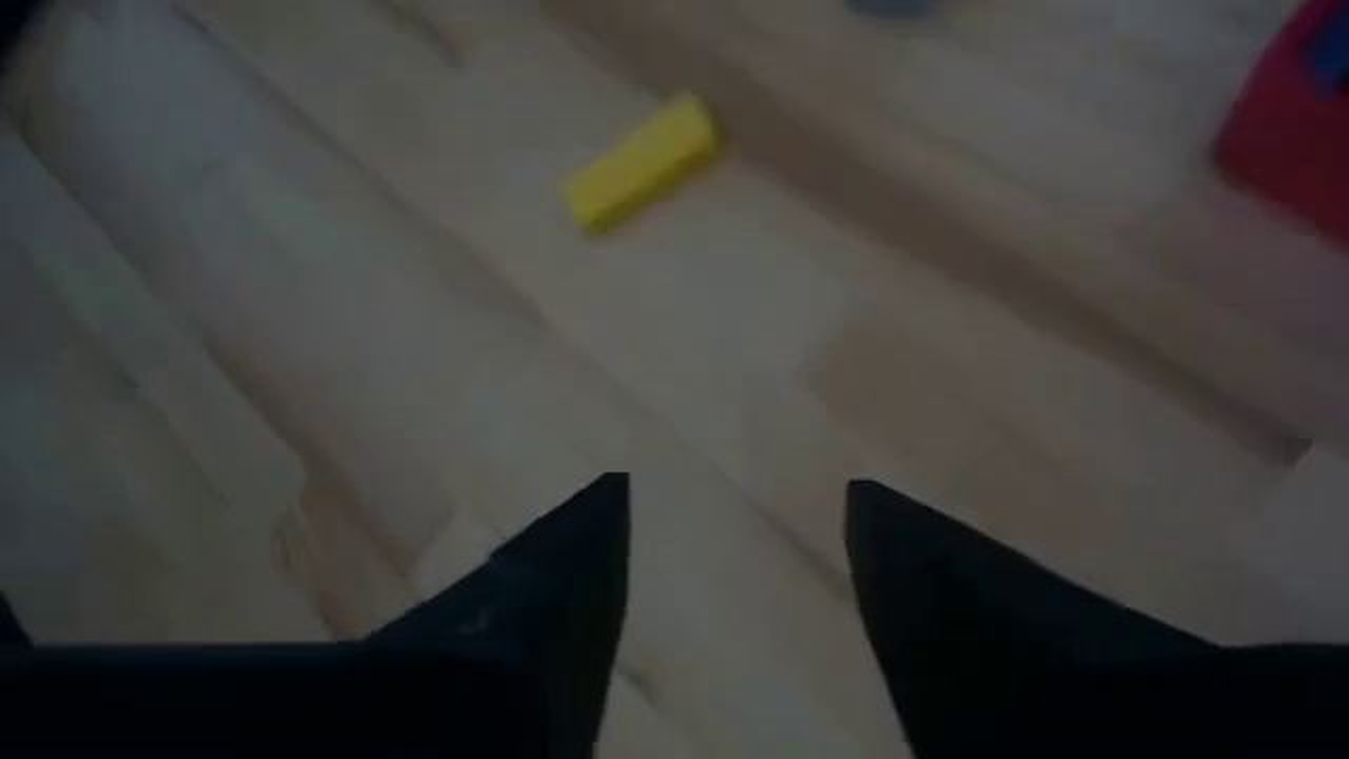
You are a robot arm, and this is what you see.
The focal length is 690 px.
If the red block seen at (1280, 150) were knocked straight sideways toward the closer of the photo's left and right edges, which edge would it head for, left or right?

Right

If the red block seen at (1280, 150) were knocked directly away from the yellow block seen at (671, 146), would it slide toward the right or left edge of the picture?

Right

